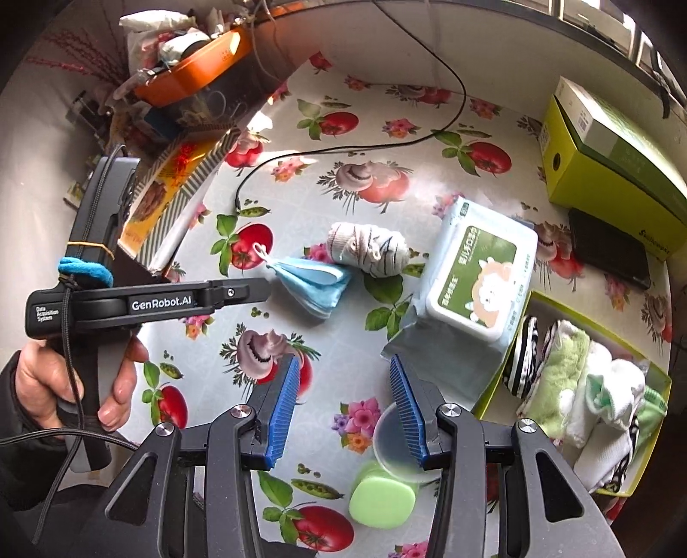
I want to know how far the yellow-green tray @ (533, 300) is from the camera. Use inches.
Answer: roughly 8.0 in
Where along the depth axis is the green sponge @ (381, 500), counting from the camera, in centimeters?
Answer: roughly 15.1 cm
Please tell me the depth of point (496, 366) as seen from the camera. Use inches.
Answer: roughly 6.9 in
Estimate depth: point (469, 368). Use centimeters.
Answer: roughly 18.6 cm
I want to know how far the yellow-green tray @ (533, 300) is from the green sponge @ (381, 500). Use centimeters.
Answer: roughly 21.8 cm
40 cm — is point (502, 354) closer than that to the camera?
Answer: yes
